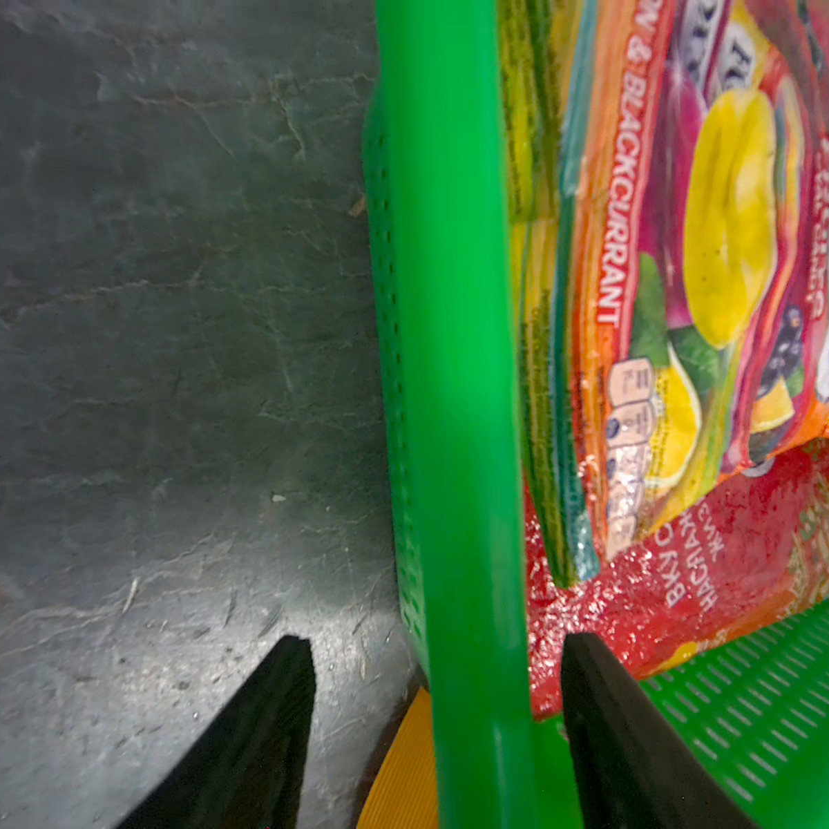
how far till the fingertips are even with the red bag at (x=729, y=575)
A rough figure will do.
=> 2 inches
How far should the hand move laterally to line up with the red bag at (x=729, y=575)?
(A) 4 inches right
(B) 4 inches left
=> A
